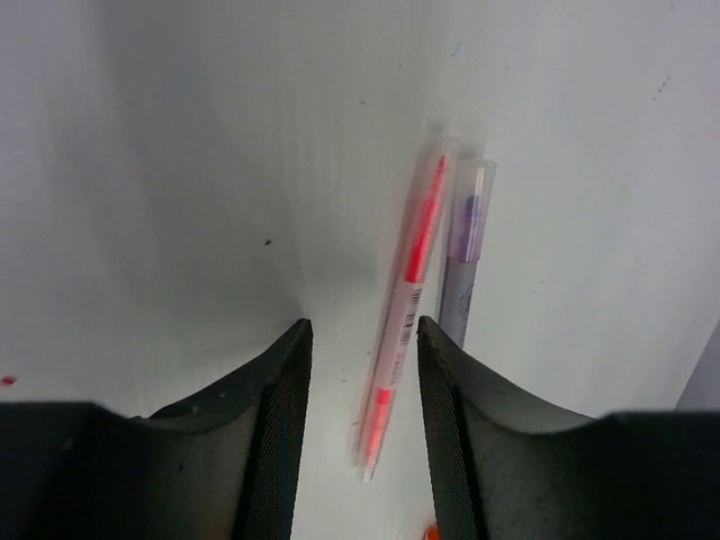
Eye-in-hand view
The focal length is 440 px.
Question: What forward distance along the gripper's pointing direction separates the fingertips from the red pen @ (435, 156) in millimetres?
Answer: 47 millimetres.

Question: Does reaching the translucent purple pen cap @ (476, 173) mean moving the hand left or right?
Answer: Right.

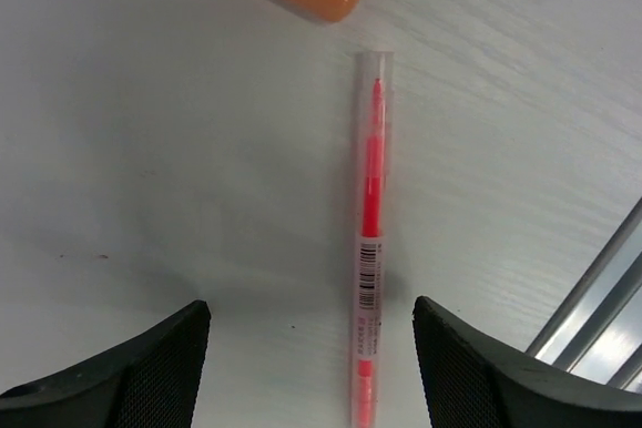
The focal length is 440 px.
Question: What forward distance along the gripper's pointing direction separates the fingertips from the red pen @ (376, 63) in millimetres?
Answer: 38 millimetres.

Question: Does reaching the red pen mean moving the hand left or right?
Answer: Right.

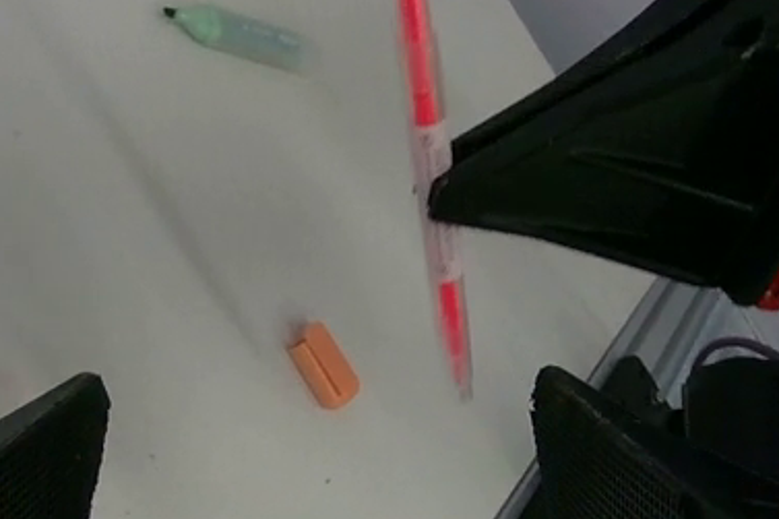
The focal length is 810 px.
Question: What forward distance along the gripper's pointing direction separates the fingertips from the mint green tube in millimetres?
Answer: 314 millimetres.

Question: Does reaching the red pen mean moving the hand left or right?
Answer: Right.

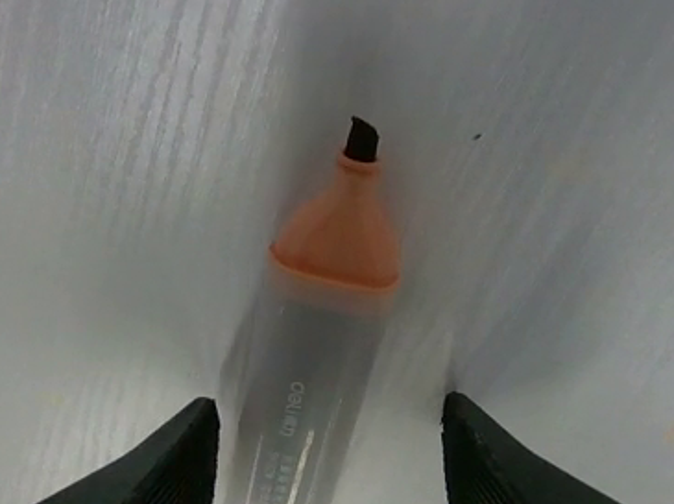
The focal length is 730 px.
Question: What forward distance along the gripper's pointing direction separates the fingertips from the orange cap in millimetres?
Answer: 10 millimetres.

